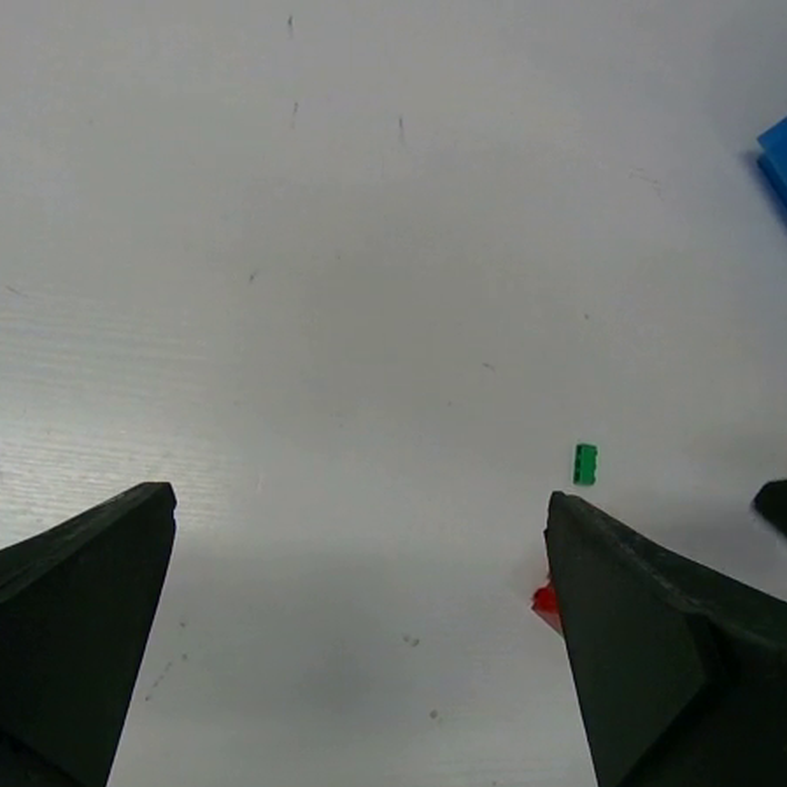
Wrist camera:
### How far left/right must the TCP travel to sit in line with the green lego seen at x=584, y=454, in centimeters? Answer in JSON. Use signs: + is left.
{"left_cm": -12.3}

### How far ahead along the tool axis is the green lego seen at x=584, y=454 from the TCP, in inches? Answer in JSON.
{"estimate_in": 6.5}

